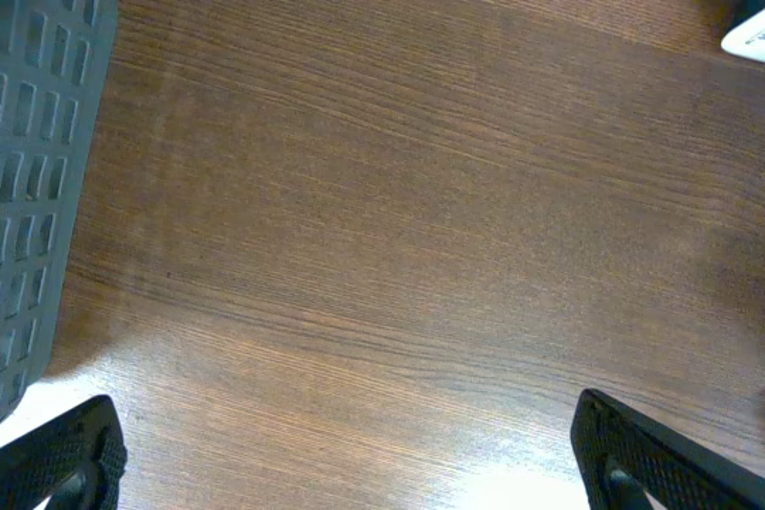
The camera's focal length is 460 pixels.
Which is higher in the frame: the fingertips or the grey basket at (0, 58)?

the grey basket at (0, 58)

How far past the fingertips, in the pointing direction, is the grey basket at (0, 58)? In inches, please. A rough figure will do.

7 in

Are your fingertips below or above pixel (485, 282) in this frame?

below

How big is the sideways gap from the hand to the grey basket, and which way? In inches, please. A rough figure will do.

7 in to the left

